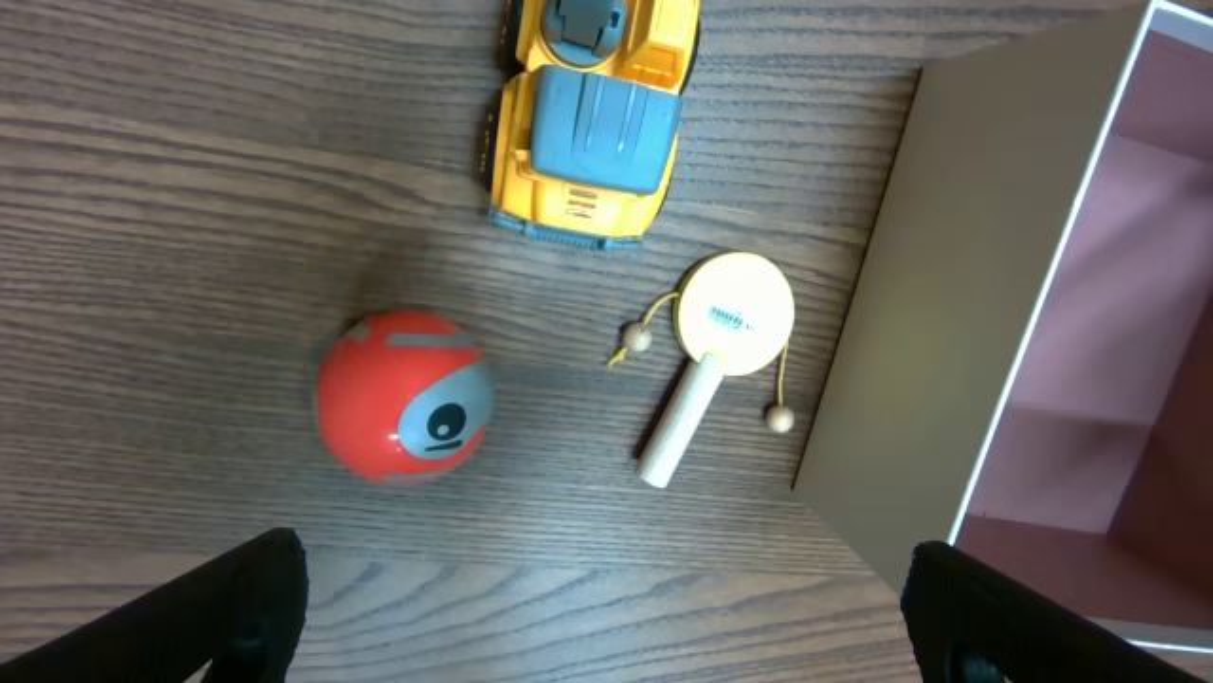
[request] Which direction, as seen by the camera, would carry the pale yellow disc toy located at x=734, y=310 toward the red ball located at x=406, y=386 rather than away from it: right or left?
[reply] left
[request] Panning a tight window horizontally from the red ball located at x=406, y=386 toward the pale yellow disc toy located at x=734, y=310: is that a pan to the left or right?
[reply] right
